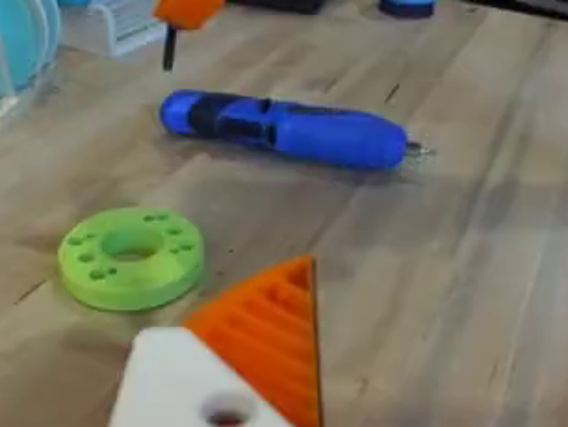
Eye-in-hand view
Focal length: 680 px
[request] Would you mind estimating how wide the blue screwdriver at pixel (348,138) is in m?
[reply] 0.043
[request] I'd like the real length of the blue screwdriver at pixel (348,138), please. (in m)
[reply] 0.229
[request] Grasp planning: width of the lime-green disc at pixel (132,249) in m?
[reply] 0.087
